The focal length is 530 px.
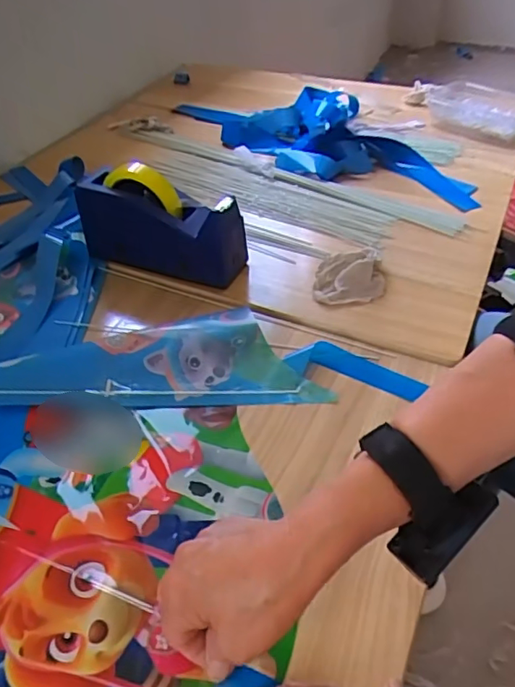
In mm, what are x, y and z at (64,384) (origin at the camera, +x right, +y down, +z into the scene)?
(-189, 40, 519)

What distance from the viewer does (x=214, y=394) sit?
51.8 centimetres

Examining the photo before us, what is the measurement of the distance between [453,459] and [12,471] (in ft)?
1.199

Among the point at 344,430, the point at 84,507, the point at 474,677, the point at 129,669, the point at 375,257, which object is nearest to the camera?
the point at 129,669

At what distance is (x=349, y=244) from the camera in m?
0.694

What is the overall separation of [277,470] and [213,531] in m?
0.129

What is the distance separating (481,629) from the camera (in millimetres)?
832

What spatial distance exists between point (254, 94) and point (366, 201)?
0.521 metres

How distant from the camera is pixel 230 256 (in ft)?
2.057

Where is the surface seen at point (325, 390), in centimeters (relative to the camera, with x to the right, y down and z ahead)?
(6.5, 4.5, 51.4)

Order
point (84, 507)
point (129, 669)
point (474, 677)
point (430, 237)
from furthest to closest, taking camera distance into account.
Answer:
1. point (474, 677)
2. point (430, 237)
3. point (84, 507)
4. point (129, 669)

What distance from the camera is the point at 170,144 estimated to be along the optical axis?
3.074 ft

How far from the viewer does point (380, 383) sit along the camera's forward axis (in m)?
0.522

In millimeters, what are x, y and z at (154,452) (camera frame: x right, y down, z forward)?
(-92, 97, 475)

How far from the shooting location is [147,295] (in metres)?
0.656

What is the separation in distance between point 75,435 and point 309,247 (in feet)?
1.242

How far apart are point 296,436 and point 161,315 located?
0.846 feet

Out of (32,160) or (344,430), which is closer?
(344,430)

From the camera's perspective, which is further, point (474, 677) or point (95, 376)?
point (474, 677)

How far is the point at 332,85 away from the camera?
1.094 meters

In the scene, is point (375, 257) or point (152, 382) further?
point (375, 257)

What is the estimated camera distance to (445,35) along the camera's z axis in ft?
8.022

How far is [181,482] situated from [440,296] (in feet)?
1.191
